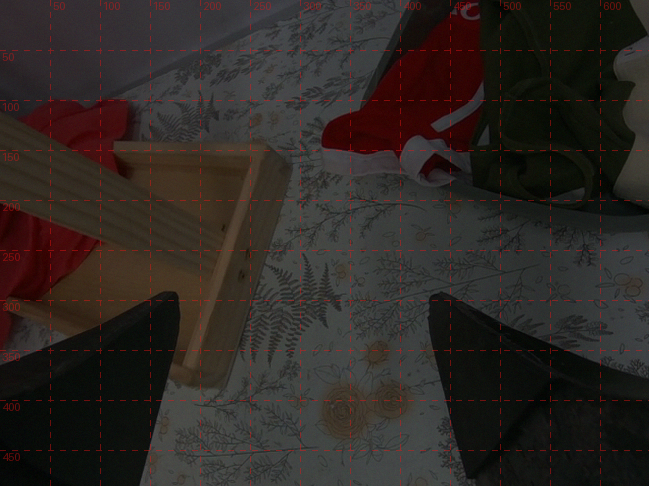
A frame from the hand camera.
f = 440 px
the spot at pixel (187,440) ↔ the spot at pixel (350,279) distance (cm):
22
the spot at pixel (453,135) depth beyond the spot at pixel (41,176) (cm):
9
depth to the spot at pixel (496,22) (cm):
37
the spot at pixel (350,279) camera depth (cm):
40
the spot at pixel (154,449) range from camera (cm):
43
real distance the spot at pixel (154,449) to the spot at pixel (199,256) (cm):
20
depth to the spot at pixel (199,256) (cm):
40
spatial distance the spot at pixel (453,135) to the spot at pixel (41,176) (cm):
29
